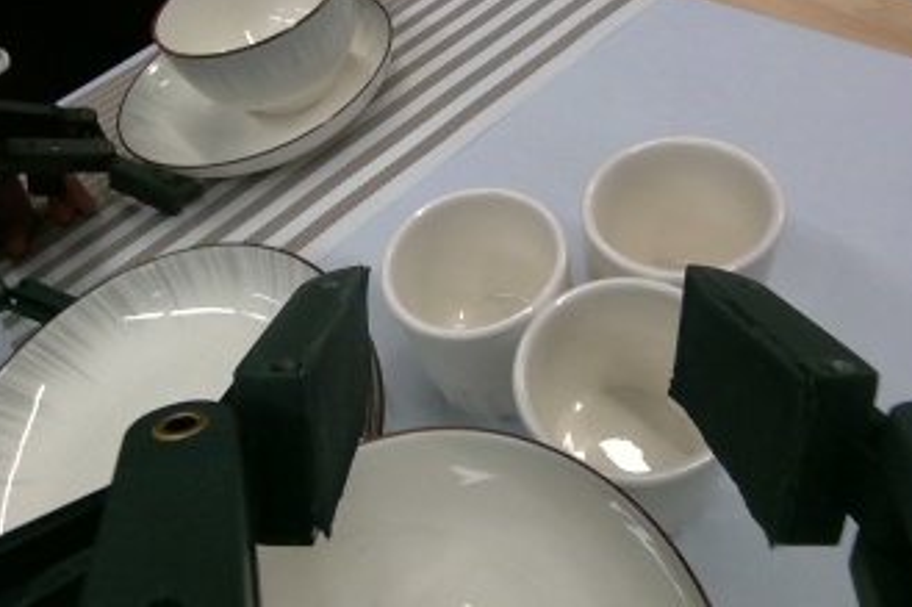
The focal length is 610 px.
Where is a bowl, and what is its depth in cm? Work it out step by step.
Location: (253, 26)
Opposite edges: (153, 29), (350, 29)
Span in pixels = 350 - 153 = 197 px
Physical span ≈ 11.6 cm
Depth = focal length * physical span / span in pixels = 610 * 11.6 / 197 = 35.9 cm
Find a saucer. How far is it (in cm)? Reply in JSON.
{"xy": [192, 137], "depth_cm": 38.2}
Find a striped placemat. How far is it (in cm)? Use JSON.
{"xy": [503, 9], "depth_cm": 41.2}
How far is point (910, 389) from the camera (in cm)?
21.3
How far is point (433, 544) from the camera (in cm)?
16.0
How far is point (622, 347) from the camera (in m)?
0.20
